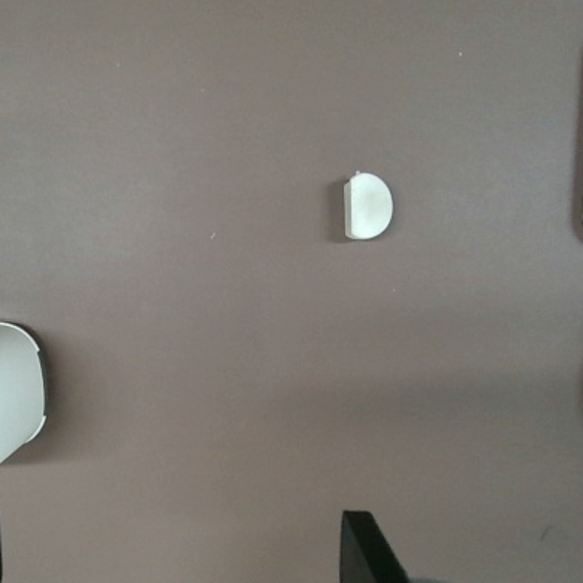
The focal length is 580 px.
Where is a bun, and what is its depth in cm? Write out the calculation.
Position in the image: (366, 207)
Edge pixels: (367, 172), (369, 237)
Apparent size = sqrt((369 - 367)^2 + (237 - 172)^2) = 65 px
Real size: about 6.4 cm
Depth = focal length * real size / apparent size = 580 * 6.4 / 65 = 57.1 cm
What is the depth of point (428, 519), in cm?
62.9
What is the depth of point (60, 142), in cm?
60.0
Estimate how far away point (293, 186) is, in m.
0.60
